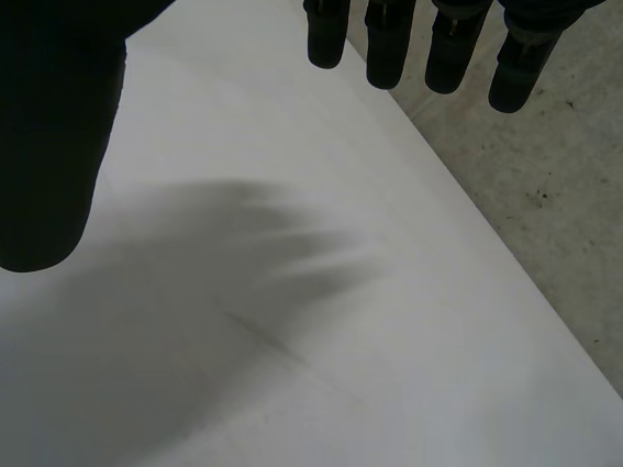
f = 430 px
From the camera's viewpoint, the farther of pixel column 136, row 335 and pixel column 416, row 384 is pixel column 416, row 384.
Measured from the camera, pixel column 494, row 368 is 32 cm away.
The distance from the camera to pixel column 590, row 326 is 55 cm.
The distance of pixel column 543, row 335 from pixel column 359, row 271 is about 30 cm.
In this image, the depth of pixel column 543, row 335 is roughly 46 cm.
Relative to the camera, pixel column 299, row 28 sits at a depth of 56 cm.
